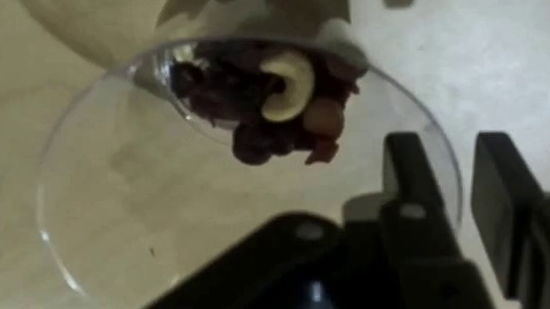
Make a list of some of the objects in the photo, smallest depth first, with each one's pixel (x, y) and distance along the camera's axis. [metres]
- cashew nut: [286, 70]; 0.177 m
- dark red raisin: [242, 53]; 0.182 m
- dark red raisin: [283, 138]; 0.186 m

